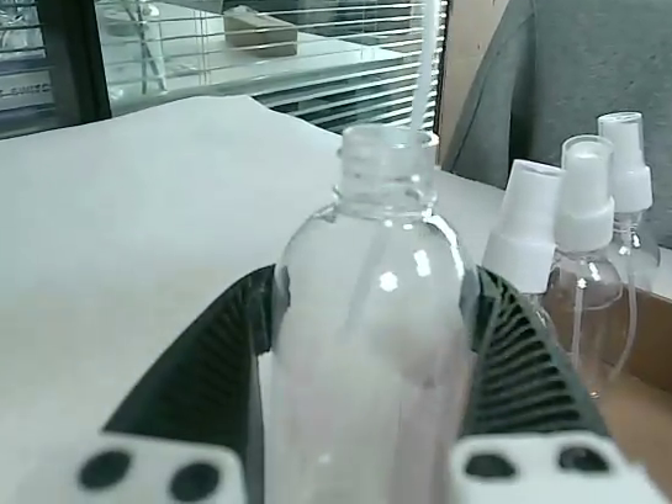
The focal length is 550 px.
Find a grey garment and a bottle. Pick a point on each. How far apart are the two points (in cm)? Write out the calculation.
Grey garment: at (587, 47), depth: about 48.9 cm
Bottle: at (376, 281), depth: about 11.4 cm
Gap in the image plane: about 24.0 cm
Depth gap = 48.9 - 11.4 = 37.5 cm
Distance = sqrt(gap in the image plane^2 + depth gap^2) = sqrt(24.0^2 + 37.5^2) = 44.5 cm
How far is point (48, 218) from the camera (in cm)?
43.1
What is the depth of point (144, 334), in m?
0.318
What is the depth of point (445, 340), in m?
0.120
